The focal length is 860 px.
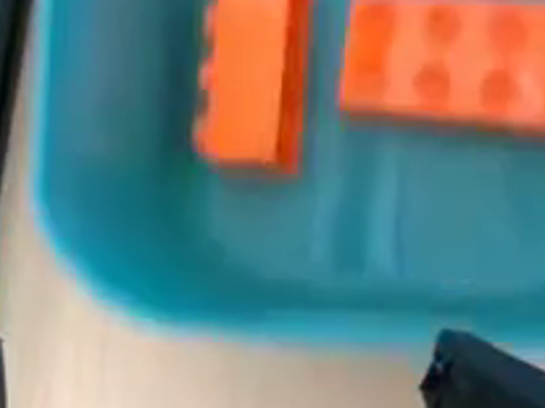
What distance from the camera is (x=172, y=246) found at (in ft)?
0.727

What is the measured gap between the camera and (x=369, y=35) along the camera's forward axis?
0.715 ft

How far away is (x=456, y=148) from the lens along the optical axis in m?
0.232

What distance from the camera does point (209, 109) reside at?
211 millimetres

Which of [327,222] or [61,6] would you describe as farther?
[327,222]

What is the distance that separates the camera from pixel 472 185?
0.754ft

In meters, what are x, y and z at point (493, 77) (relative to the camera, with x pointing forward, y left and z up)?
(0.210, -0.050, 0.029)

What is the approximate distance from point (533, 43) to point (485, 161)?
0.034 metres

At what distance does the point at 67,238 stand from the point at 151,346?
7.8cm

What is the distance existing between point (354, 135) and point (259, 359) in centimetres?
6.5

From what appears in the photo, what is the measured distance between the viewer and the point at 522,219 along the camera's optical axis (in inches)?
8.91

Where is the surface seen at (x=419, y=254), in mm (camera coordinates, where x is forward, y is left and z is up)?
(228, -37, -13)

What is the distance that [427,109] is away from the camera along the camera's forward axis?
8.40 inches

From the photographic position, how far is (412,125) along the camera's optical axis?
9.10 inches

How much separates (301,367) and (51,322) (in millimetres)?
74

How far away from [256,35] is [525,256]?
0.087 meters

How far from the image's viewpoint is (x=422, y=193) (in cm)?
23.0

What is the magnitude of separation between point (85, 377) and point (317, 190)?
8.4 cm

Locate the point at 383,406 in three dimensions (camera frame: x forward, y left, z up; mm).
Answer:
(226, -28, -53)
